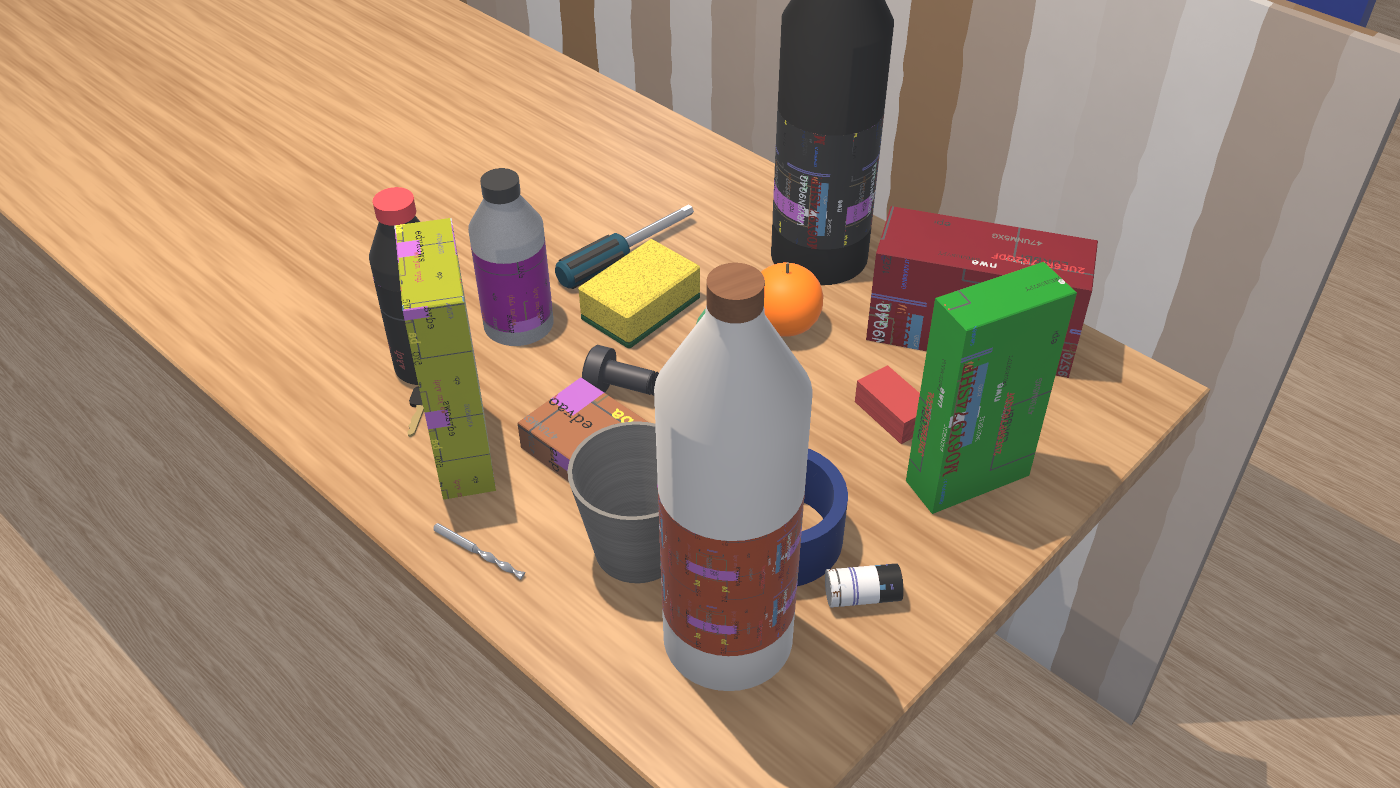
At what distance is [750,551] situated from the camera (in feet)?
2.479

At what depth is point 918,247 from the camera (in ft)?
3.405

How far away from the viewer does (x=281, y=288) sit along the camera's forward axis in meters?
1.150

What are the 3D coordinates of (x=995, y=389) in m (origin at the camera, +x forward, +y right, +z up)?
(0.893, 0.202, 0.003)

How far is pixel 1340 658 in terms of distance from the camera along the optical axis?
5.604 ft

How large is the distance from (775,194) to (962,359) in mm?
328

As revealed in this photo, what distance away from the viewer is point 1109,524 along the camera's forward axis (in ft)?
4.841

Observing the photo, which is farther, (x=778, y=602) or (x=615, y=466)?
(x=615, y=466)

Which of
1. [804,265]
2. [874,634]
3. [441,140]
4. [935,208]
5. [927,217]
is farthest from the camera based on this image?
[935,208]

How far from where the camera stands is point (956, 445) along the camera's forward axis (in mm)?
917

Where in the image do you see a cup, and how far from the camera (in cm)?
[620,489], 94.1 cm

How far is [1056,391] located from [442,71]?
2.473ft

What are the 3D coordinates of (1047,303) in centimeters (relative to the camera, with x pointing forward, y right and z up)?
(85.5, 22.8, 5.9)

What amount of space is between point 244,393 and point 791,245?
18.62 inches

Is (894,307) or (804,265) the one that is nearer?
(894,307)

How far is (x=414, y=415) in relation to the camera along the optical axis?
40.67 inches

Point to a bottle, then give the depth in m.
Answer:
[510, 262], 1.034 m

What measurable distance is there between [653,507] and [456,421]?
15.5 cm

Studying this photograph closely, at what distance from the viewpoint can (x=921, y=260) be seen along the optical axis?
1.027 metres
